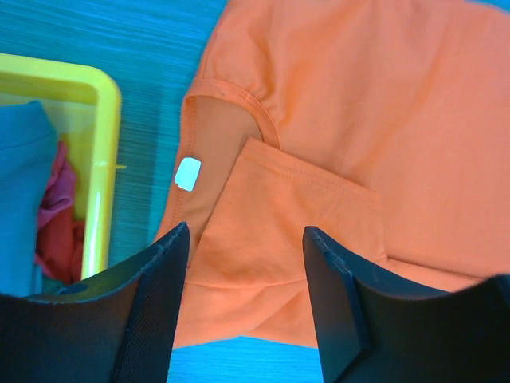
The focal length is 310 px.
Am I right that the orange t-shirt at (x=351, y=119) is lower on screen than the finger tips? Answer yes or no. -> no
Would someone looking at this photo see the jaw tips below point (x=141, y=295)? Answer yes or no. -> no
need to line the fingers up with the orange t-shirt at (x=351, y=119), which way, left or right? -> right
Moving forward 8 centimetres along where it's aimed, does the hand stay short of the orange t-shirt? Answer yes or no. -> yes
